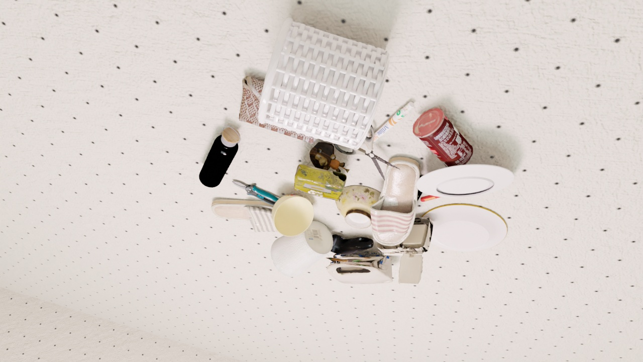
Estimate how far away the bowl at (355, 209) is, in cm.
122.2
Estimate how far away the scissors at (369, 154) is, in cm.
103.5
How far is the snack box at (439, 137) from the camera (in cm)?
94.8
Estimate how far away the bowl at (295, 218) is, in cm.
127.5
